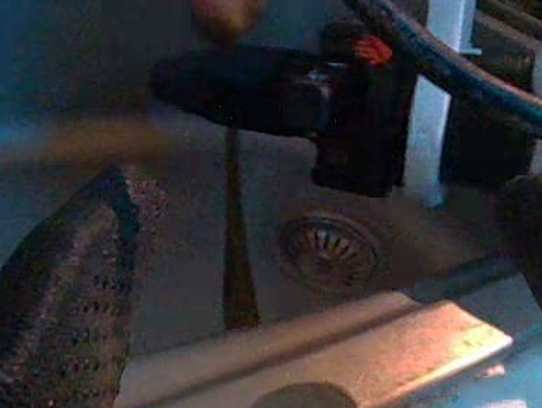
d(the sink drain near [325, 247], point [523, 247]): 353 mm
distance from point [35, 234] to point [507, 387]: 106 mm
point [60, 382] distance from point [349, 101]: 125 mm
